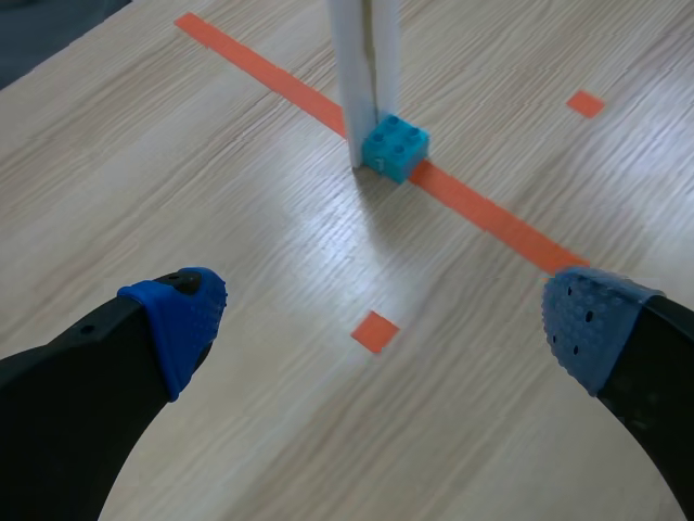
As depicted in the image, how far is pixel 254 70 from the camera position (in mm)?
345

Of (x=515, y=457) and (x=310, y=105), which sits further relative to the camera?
(x=310, y=105)

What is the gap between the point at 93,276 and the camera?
0.922 feet

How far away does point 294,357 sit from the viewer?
0.789 ft

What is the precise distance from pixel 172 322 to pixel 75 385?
0.03 m

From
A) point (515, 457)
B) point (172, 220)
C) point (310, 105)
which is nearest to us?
point (515, 457)

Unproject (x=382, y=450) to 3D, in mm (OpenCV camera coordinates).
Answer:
(16, 92, 214)

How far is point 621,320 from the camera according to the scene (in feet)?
0.27

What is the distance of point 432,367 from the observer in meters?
0.23

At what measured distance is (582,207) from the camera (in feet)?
0.84

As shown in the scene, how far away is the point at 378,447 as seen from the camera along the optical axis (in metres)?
0.21

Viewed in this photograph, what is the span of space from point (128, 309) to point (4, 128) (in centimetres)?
38.5

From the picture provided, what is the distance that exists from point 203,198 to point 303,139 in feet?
0.27

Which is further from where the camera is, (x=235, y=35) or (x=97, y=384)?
(x=235, y=35)

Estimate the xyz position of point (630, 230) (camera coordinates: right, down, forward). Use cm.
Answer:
(16.4, -2.3, 24.7)

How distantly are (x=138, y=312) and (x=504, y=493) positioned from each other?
190mm

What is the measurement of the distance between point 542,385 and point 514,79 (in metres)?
0.22

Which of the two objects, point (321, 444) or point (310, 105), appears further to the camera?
point (310, 105)

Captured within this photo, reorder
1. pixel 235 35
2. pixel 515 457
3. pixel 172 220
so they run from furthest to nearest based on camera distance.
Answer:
pixel 235 35 > pixel 172 220 > pixel 515 457

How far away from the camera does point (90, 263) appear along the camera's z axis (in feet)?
0.94

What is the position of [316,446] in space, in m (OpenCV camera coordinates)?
(-0.018, 0.092, 0.219)

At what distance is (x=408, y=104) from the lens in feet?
1.01

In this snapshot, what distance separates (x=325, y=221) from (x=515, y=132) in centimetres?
14.2
